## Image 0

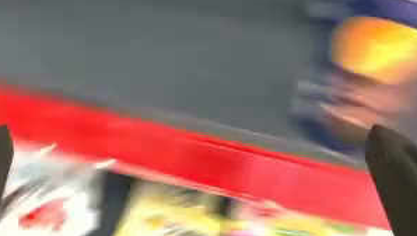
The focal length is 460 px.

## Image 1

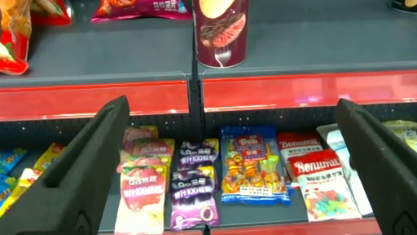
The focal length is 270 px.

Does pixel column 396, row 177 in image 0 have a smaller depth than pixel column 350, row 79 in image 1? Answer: yep
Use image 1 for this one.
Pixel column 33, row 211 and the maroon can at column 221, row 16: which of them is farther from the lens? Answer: maroon can at column 221, row 16
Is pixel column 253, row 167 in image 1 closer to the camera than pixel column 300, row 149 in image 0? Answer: nope
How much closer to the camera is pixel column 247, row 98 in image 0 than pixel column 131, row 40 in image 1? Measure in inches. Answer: 2.3
